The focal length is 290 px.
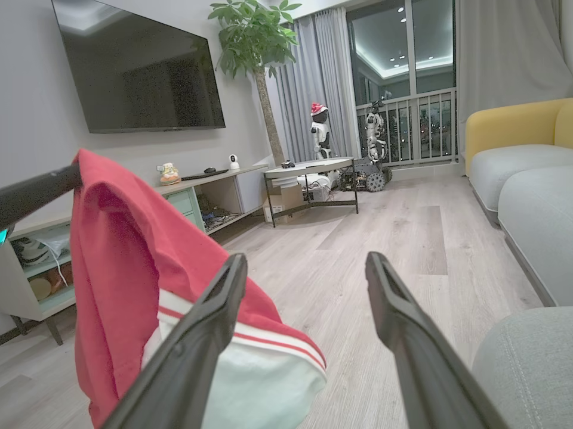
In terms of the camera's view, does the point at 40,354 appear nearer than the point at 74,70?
Yes

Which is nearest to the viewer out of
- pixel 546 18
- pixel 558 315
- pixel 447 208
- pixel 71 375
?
pixel 558 315

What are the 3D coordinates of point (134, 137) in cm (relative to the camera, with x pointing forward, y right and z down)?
(196.4, -97.9, -49.9)

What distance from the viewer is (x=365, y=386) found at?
30.20 inches

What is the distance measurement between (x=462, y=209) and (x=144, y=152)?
2.21 m

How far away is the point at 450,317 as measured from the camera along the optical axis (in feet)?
3.15

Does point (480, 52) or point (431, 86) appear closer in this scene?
point (480, 52)

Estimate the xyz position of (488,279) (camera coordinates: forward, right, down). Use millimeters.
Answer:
(1135, 810, 261)

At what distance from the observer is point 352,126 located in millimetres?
3517

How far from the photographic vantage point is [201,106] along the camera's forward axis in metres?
2.39

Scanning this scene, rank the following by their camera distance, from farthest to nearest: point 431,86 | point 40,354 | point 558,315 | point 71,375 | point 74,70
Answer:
point 431,86 > point 74,70 > point 40,354 > point 71,375 > point 558,315

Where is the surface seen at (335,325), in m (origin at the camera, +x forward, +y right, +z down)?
(1.045, 0.174, 0.397)

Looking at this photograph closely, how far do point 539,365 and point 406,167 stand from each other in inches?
140.11

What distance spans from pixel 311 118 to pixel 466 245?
2.38m

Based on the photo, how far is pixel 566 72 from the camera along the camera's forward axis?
2.40 metres

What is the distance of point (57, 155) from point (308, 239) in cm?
148.2

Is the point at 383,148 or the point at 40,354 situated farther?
the point at 383,148

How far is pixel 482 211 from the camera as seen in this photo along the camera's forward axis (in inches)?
74.63

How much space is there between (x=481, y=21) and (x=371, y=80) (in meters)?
1.23

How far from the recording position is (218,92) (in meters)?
2.69

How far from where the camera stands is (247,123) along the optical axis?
3.02m

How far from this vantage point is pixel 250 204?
7.943 ft

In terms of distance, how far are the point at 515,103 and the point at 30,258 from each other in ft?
12.44
